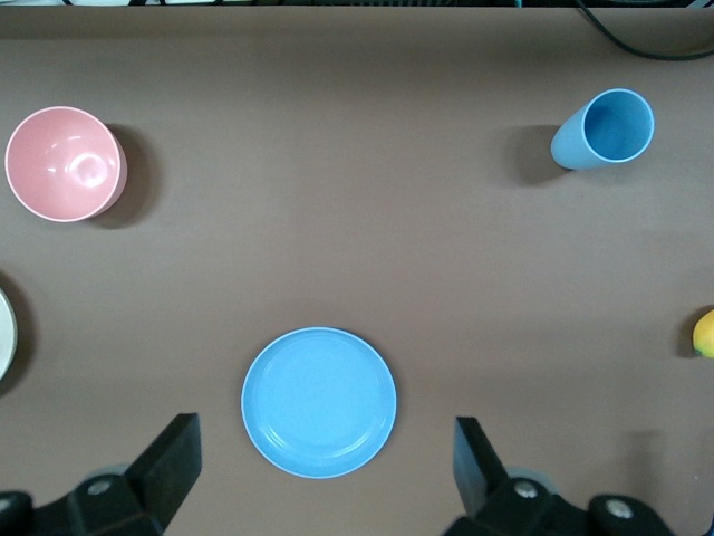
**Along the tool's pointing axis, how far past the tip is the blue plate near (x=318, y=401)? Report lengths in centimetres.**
39.1 centimetres

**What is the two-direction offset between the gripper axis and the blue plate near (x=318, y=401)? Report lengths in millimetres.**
Left by 40 millimetres, down by 160 millimetres

